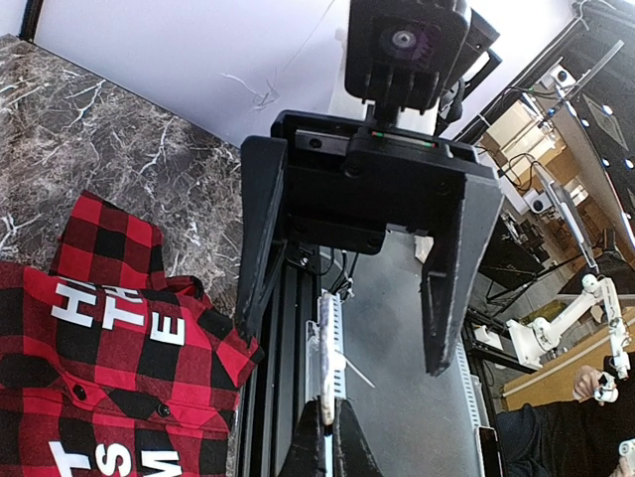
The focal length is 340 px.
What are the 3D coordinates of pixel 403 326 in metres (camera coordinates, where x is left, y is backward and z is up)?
(-0.179, -0.638, -0.175)

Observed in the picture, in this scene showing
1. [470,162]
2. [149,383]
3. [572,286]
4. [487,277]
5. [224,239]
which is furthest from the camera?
[487,277]

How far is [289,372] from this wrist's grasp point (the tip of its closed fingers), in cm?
36.1

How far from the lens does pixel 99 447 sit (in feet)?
0.621

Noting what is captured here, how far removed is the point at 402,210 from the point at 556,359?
2792 millimetres

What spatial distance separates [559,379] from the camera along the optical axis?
73.53 inches

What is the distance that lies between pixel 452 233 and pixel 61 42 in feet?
2.825

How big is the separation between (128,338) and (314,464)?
0.241 m

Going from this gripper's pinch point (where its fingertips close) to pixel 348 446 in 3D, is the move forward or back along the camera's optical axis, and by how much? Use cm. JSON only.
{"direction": "back", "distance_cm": 2.5}

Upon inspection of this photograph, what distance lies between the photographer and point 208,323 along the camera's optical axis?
13.59 inches

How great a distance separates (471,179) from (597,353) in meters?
2.696

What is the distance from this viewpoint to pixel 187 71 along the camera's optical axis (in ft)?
2.001

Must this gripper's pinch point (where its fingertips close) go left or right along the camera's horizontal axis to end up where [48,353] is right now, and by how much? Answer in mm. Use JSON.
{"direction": "left", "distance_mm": 191}

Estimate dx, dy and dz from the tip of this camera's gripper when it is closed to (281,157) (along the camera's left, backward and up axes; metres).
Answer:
(0.015, -0.045, 0.087)

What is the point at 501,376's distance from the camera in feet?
7.714

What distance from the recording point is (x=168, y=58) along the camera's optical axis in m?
0.588

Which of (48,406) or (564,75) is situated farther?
(564,75)

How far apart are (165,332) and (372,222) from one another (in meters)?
0.212

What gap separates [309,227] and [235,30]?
560mm

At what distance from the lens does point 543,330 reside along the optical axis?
82.0 cm

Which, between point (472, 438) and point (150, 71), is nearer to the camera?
point (472, 438)

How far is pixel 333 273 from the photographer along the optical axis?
0.607 m

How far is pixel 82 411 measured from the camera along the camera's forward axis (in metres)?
0.194

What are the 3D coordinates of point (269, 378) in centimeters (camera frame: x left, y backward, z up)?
(5.4, -40.6, -17.9)

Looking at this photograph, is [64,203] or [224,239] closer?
[64,203]

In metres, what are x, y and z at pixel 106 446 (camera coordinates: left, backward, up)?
(0.160, -0.197, -0.163)

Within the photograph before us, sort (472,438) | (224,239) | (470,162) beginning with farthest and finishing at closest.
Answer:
(472,438), (224,239), (470,162)
